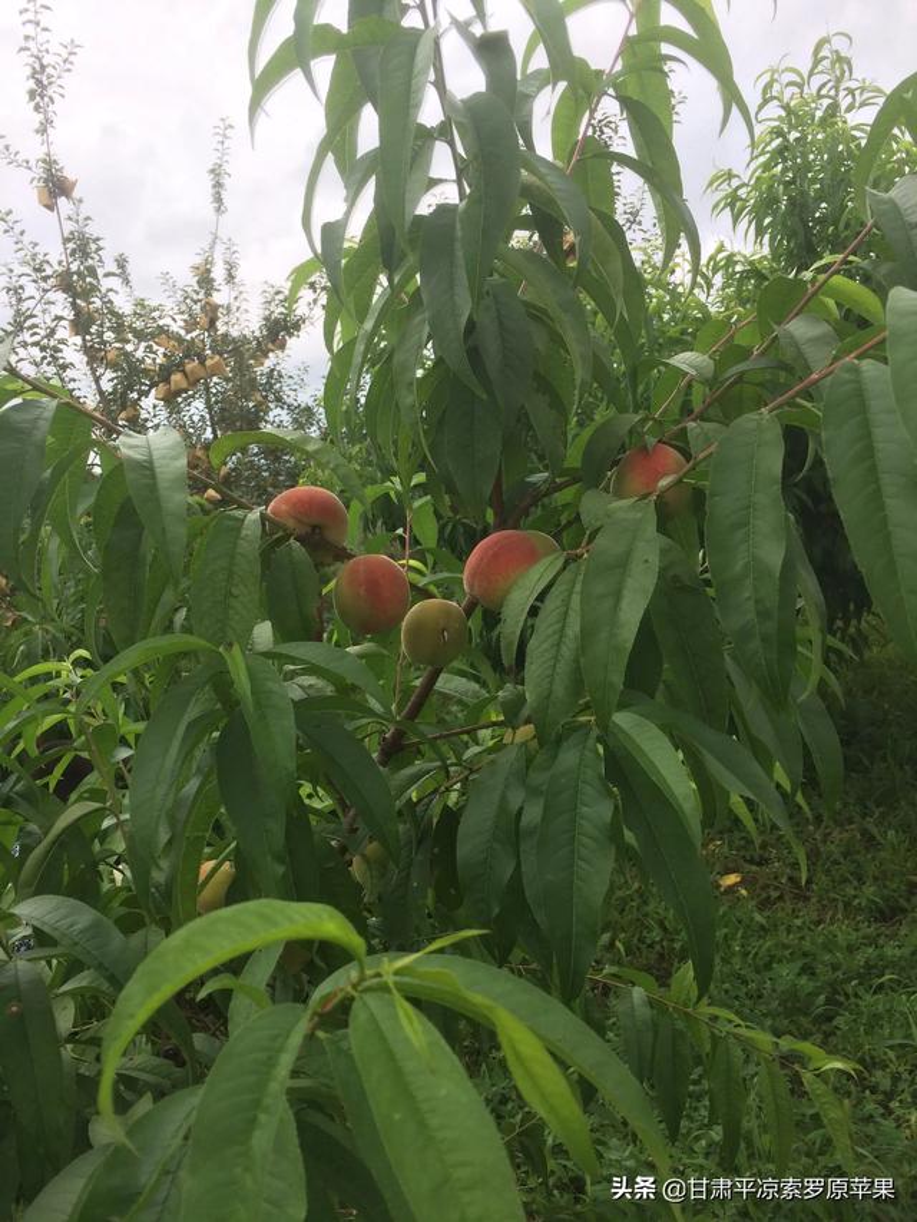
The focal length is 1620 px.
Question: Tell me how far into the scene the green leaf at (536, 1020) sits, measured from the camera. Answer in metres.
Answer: 0.652 metres

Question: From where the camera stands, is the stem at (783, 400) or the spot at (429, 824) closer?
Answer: the stem at (783, 400)

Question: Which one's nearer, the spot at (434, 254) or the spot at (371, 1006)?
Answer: the spot at (371, 1006)

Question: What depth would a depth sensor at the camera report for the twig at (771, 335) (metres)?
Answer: 0.955 metres

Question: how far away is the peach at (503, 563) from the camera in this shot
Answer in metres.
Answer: 1.020 metres

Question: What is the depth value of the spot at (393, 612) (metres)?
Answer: 1.039 metres

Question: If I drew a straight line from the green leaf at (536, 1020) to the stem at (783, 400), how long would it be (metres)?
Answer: 0.364 metres

